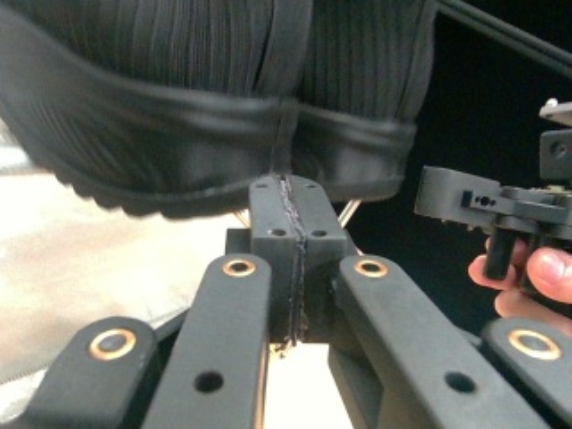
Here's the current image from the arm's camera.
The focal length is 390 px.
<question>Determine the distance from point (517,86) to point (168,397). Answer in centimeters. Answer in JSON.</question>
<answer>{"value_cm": 134.8}</answer>
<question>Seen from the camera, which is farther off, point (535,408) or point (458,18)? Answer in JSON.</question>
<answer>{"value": "point (458,18)"}</answer>
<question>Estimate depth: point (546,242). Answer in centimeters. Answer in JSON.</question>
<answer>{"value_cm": 20.9}</answer>
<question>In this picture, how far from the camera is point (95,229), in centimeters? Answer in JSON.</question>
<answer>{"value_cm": 38.1}</answer>
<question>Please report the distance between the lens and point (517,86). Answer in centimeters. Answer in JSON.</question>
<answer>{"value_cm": 114.9}</answer>
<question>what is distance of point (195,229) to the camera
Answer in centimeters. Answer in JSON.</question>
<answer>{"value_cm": 45.5}</answer>
